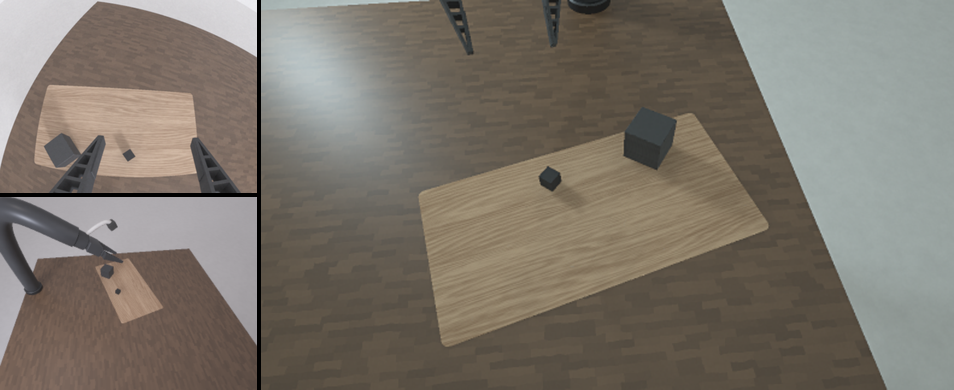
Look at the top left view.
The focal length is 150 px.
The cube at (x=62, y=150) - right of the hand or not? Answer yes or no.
no
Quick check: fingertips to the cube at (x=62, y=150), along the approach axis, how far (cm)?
Around 8.4 centimetres to go.
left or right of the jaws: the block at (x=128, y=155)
That's left.
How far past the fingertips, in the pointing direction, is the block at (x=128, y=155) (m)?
0.125 metres from the fingertips.
